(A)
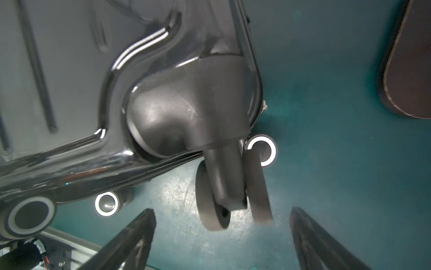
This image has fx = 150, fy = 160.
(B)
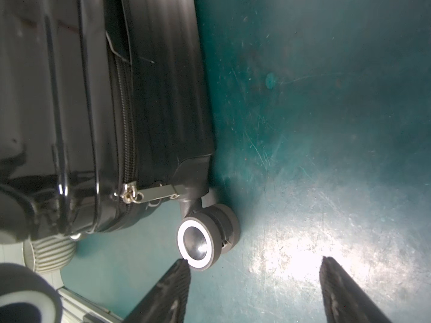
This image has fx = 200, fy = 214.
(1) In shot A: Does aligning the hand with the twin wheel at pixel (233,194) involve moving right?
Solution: yes
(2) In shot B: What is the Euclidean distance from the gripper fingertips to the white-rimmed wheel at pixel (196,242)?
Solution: 13.4 cm
